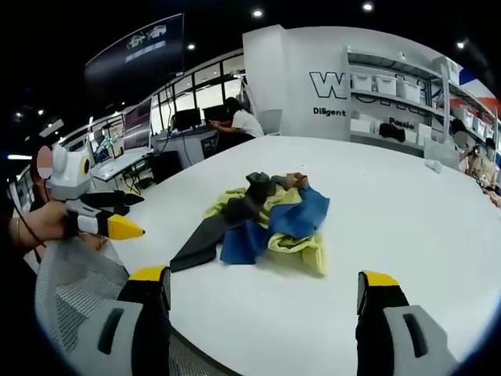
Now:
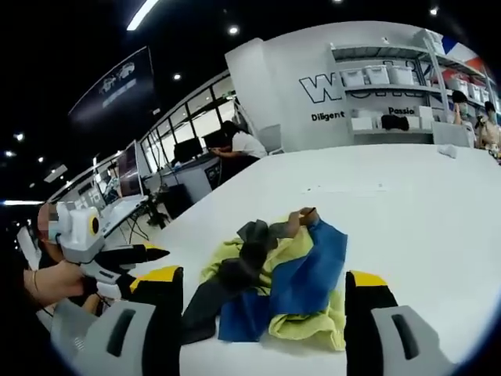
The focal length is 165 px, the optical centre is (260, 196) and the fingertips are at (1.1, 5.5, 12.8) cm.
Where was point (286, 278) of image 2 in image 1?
[282, 212]
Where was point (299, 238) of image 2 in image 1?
[291, 195]
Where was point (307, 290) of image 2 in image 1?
[297, 222]
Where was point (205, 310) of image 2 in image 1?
[207, 239]
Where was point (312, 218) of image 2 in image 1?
[303, 183]
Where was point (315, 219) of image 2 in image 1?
[305, 184]
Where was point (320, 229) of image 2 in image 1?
[308, 192]
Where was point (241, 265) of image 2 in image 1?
[246, 201]
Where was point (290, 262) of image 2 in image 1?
[285, 204]
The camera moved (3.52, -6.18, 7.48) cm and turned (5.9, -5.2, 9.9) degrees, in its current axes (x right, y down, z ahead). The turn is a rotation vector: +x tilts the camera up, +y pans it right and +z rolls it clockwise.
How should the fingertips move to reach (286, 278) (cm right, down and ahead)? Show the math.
Match in image 1: (282, 212)
Lens distortion: too large to triangulate
Depth ≈ 19.6 cm
Right of the camera ≈ 3.5 cm
Down from the camera ≈ 10.8 cm
Offset = (right, down, depth) - fingertips = (3.5, 10.8, 19.6) - (1.1, 5.5, 12.8) = (2.4, 5.3, 6.8) cm
Between the fingers? no
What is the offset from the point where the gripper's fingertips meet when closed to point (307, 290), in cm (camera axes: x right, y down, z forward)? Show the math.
Match in image 1: (297, 222)
Lens distortion: too large to triangulate
Depth ≈ 17.8 cm
Right of the camera ≈ 5.9 cm
Down from the camera ≈ 11.8 cm
Offset = (right, down, depth) - fingertips = (5.9, 11.8, 17.8) - (1.1, 5.5, 12.8) = (4.8, 6.3, 5.0) cm
Between the fingers? no
